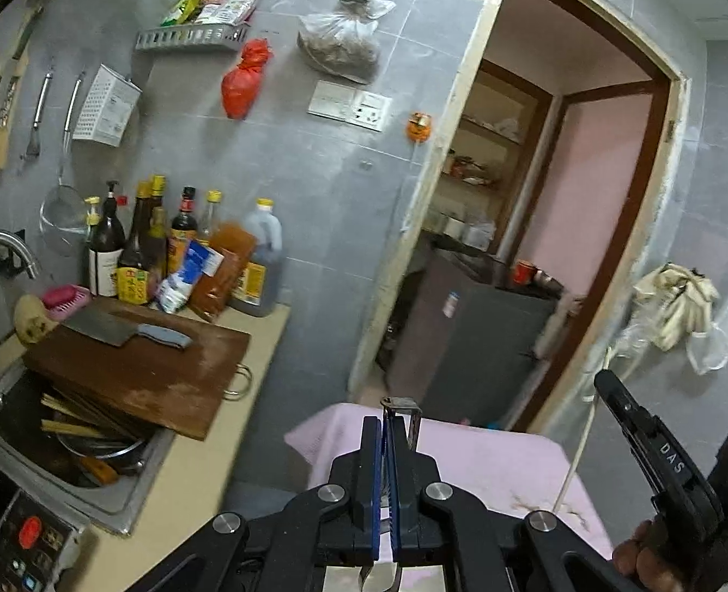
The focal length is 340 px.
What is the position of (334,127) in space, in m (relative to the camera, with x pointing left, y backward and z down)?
(0.069, -0.683, -0.378)

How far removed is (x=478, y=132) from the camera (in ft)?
6.239

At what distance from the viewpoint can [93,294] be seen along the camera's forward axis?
1.829ft

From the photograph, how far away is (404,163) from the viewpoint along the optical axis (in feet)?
2.375

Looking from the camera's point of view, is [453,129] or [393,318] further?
[393,318]

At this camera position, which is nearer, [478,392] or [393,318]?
[478,392]

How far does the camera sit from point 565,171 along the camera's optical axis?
4.974ft

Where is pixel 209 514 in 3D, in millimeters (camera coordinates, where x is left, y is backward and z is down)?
(177, -285, 234)

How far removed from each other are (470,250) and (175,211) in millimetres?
1659

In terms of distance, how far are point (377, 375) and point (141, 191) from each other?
66.86 inches

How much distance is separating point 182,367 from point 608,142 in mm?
1828

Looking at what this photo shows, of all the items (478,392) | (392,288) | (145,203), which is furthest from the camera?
(478,392)

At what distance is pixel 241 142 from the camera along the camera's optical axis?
0.682 m

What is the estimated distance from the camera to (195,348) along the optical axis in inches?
20.17

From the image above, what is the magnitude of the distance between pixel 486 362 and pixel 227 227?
44.69 inches

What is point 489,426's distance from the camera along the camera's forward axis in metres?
1.445

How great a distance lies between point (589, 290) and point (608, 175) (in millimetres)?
662

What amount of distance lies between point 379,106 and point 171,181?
1.695 ft

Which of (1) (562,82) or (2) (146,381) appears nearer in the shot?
(2) (146,381)

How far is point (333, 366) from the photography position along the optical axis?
90.4cm

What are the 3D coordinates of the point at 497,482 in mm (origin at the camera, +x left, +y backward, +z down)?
(-222, -463, 304)

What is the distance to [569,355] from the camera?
1.005m

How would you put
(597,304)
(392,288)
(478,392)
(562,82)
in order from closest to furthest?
(392,288), (597,304), (478,392), (562,82)
